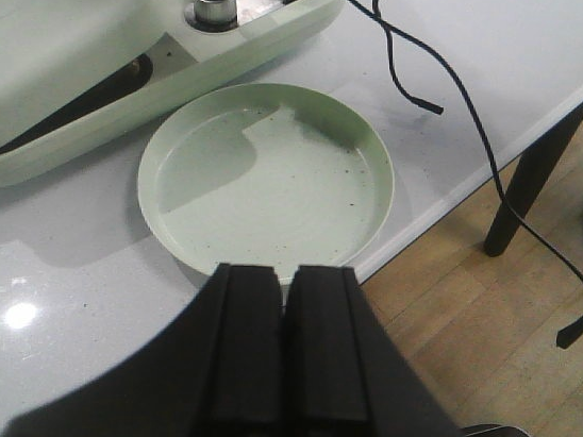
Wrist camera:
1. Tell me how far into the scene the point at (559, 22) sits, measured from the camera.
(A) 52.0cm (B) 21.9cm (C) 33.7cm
A
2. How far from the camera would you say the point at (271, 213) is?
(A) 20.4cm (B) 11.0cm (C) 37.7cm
C
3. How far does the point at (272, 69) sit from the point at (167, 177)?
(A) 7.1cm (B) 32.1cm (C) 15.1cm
C
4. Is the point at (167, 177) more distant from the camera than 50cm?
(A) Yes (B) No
B
